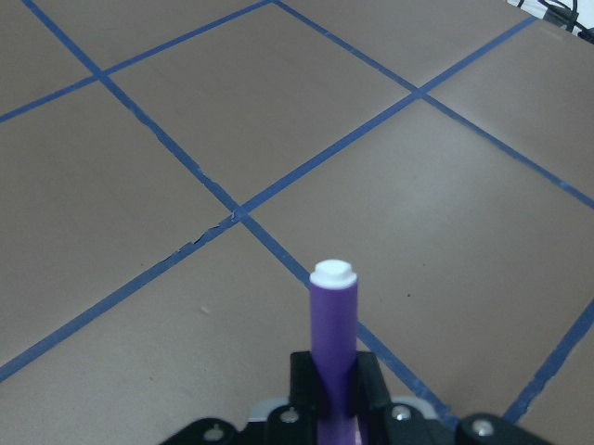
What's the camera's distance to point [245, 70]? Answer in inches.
18.4 in
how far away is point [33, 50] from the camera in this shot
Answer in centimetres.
47.7 cm
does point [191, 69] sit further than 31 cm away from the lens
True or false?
true
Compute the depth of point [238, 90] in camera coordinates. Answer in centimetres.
44.9 cm
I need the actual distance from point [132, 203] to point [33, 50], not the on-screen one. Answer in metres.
0.260 m
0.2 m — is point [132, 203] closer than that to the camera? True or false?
false
